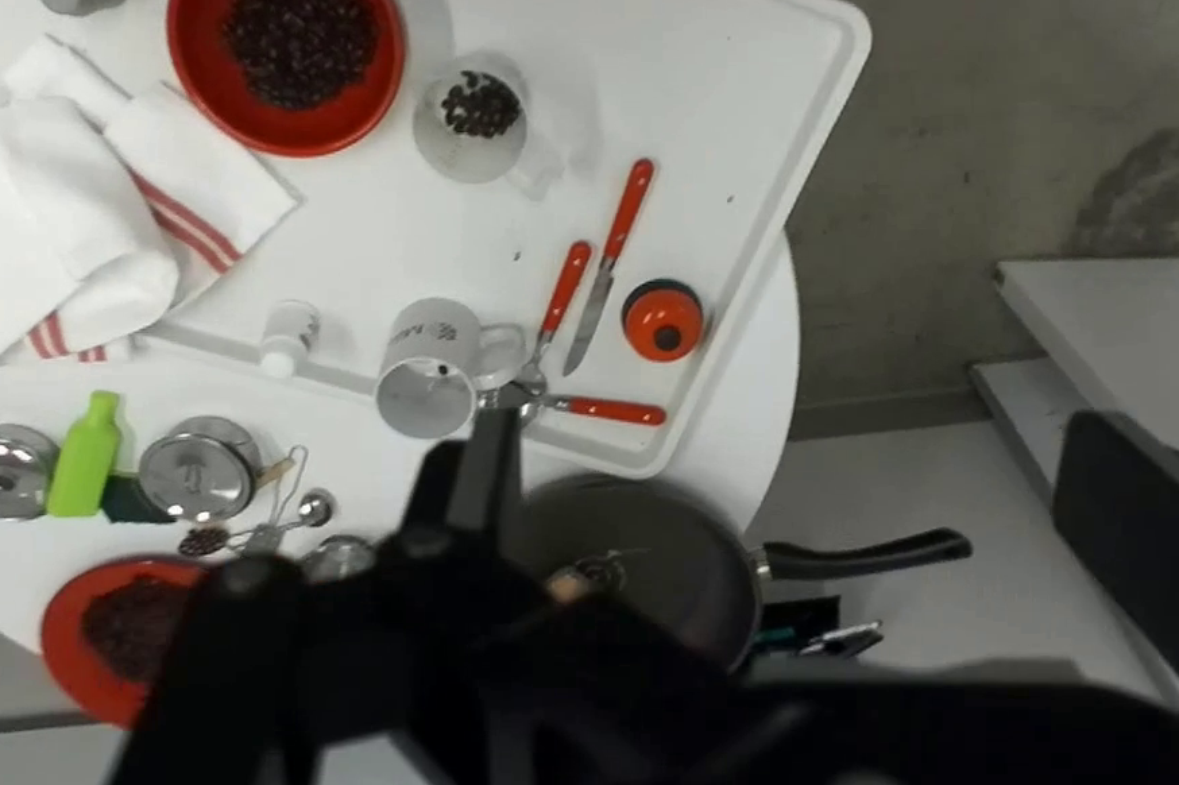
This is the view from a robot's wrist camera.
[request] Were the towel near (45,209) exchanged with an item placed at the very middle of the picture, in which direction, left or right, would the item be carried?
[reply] left
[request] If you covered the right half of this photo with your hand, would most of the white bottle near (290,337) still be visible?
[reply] yes
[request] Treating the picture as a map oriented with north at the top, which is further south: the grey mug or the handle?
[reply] the grey mug
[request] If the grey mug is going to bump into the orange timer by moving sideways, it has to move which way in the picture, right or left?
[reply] right
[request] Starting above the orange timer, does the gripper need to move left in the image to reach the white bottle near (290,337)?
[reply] yes
